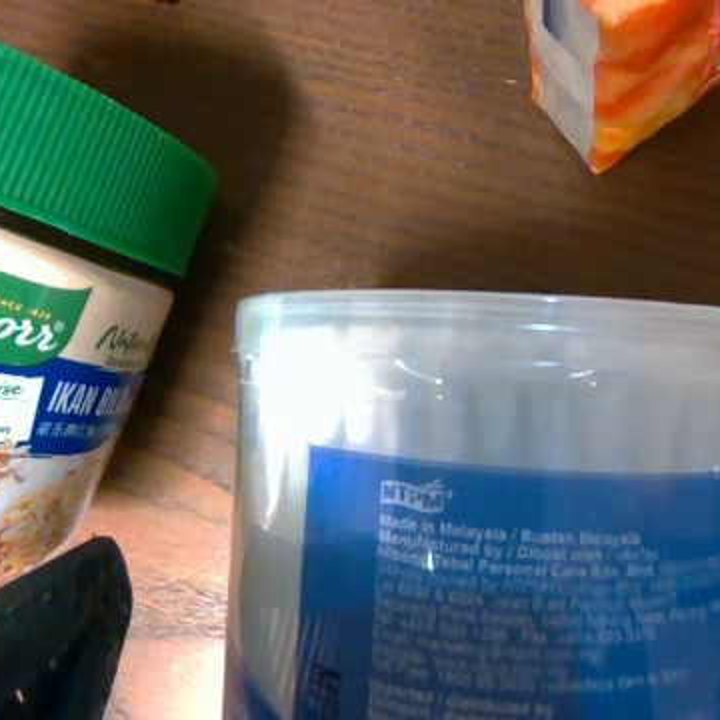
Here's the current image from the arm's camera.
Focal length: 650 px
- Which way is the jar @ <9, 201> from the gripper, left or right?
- left
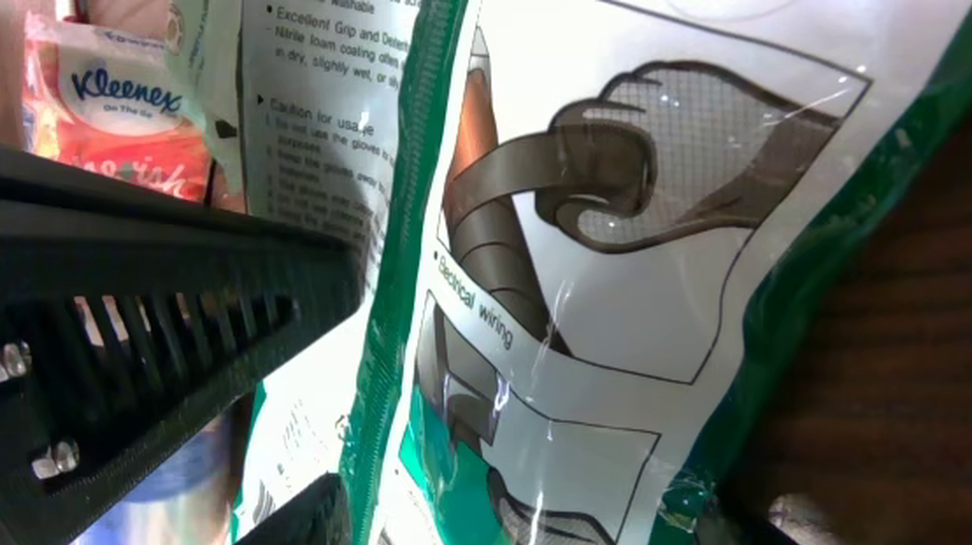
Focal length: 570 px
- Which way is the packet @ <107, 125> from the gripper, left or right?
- left
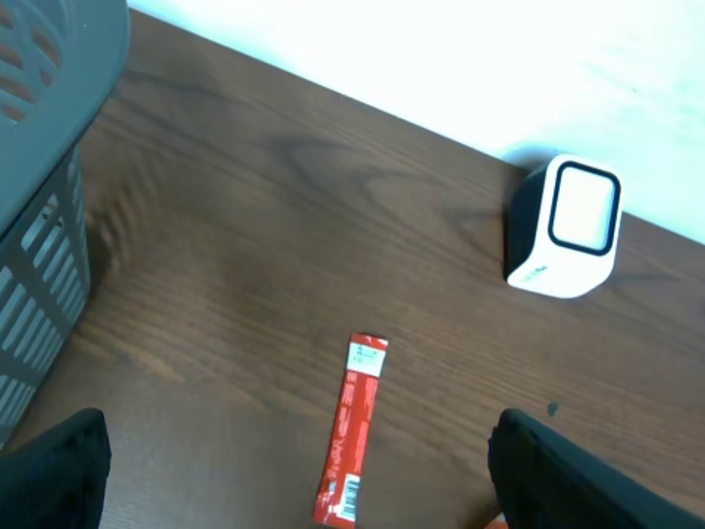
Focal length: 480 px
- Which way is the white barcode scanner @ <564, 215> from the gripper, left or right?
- right
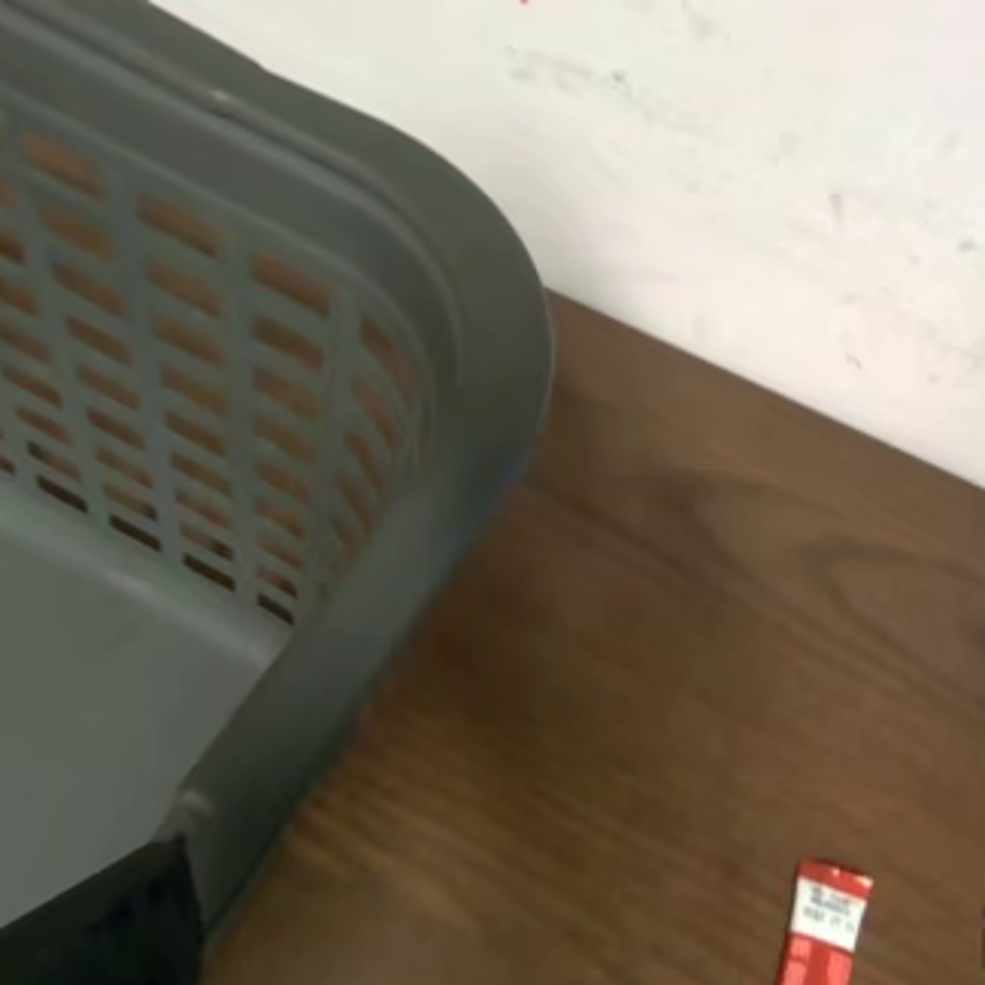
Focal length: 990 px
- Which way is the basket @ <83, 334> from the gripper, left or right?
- left
